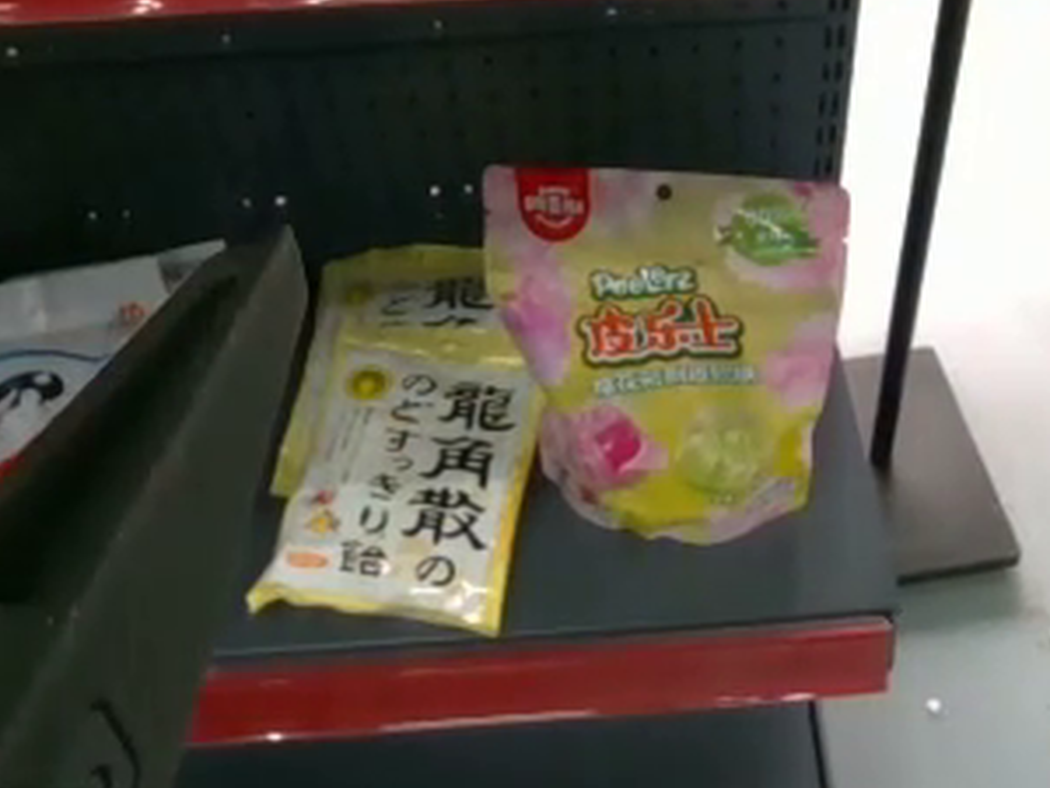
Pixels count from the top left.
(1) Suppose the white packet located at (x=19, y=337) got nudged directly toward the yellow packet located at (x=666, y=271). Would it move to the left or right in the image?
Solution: right
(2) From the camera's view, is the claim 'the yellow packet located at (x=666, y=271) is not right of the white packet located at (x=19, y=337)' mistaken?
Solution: yes
